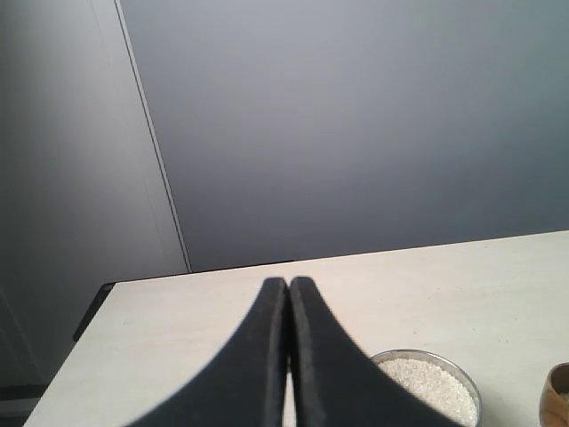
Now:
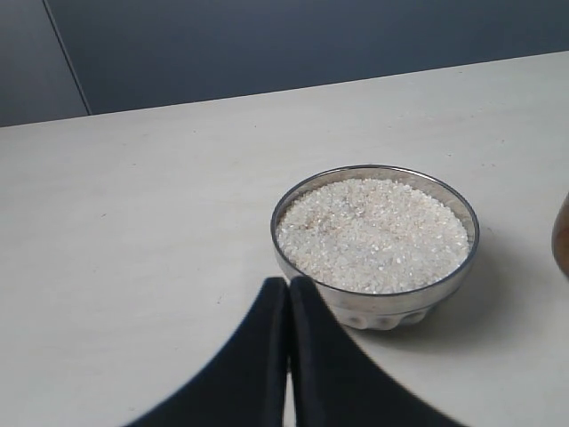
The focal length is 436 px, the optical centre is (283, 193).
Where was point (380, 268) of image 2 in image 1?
out of view
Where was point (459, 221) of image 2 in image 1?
[472, 399]
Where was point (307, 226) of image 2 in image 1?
hidden
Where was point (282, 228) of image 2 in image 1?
hidden
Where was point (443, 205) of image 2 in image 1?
[462, 384]
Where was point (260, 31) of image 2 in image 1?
[325, 196]
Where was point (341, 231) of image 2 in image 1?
hidden
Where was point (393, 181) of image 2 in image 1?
[428, 362]
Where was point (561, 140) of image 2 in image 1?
[560, 322]
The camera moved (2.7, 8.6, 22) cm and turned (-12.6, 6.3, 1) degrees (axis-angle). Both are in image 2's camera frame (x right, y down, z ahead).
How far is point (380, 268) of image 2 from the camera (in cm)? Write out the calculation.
Same point in image 1: out of view, so can't triangulate
Depth ≈ 27.6 cm
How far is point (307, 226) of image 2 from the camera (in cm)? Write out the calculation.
Same point in image 1: hidden, so can't triangulate
Depth ≈ 31.6 cm
